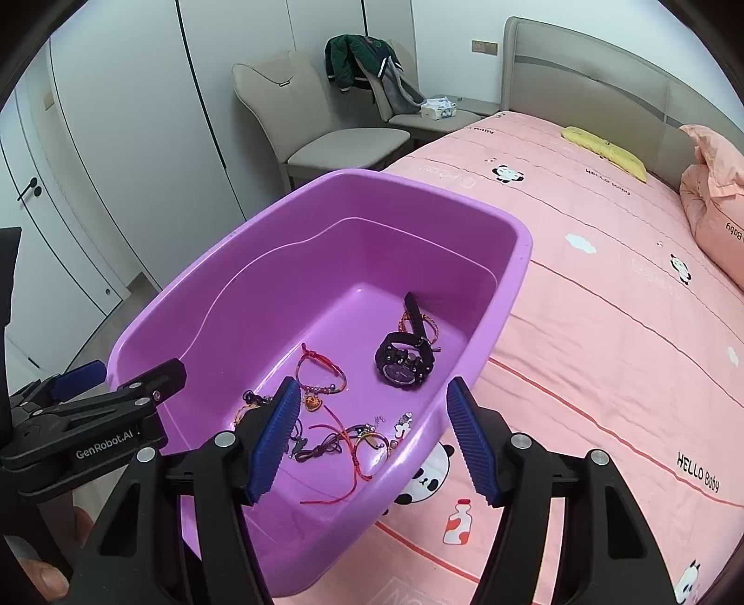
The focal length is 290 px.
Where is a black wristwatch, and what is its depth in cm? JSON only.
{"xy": [401, 368], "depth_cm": 32.1}
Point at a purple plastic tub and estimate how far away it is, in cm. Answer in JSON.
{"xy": [324, 267], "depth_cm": 37.9}
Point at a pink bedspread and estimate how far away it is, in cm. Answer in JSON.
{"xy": [618, 349], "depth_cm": 33.4}
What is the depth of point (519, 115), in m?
1.101
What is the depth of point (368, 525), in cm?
10.8
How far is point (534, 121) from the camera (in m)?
1.042
